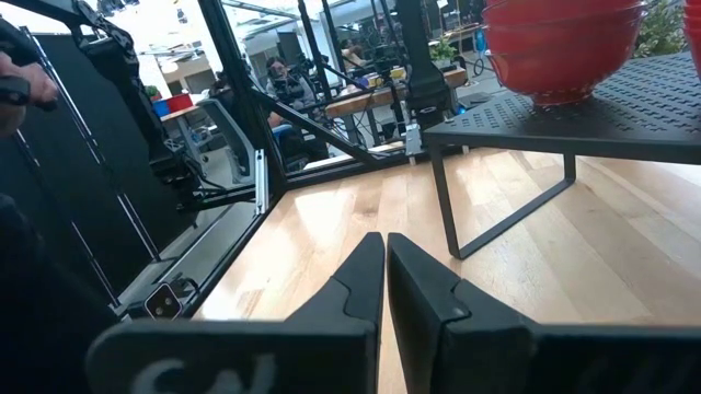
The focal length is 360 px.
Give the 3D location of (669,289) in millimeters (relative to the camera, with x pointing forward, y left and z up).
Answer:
(303, -275, -79)

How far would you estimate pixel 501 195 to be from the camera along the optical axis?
1.718 feet

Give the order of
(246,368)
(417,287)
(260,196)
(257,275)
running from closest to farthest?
(246,368) → (417,287) → (257,275) → (260,196)

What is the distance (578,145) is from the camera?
242mm

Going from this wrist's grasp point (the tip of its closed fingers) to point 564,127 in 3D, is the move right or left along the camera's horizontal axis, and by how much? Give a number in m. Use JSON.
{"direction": "right", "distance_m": 0.152}

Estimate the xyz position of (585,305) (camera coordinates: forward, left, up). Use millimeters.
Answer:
(312, -208, -96)

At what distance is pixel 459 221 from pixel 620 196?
196 millimetres

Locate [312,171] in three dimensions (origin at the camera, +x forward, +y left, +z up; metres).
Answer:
(0.857, 0.090, 0.063)

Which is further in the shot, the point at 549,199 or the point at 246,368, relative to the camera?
the point at 549,199

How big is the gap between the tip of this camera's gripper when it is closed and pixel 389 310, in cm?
26.1

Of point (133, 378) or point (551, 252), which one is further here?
point (551, 252)

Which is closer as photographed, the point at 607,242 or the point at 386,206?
the point at 607,242

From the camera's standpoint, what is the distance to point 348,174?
2.675 feet

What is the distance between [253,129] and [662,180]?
70.7 cm

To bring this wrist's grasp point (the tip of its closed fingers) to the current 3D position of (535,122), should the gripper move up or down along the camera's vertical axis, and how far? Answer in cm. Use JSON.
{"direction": "up", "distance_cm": 8.2}

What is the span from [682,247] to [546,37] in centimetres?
24.4

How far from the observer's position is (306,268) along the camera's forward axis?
1.656 ft

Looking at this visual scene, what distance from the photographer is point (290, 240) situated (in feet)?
1.959

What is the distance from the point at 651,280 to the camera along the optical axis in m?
0.316

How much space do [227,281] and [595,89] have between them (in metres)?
0.518

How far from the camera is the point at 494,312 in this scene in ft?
0.205

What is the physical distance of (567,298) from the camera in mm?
324

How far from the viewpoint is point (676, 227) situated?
1.203ft

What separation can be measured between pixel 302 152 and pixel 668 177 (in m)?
0.689

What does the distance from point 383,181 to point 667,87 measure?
0.468m

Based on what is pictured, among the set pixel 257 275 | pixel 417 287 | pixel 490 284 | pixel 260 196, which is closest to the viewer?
pixel 417 287

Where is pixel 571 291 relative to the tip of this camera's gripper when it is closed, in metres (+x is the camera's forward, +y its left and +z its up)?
(0.222, -0.197, -0.070)
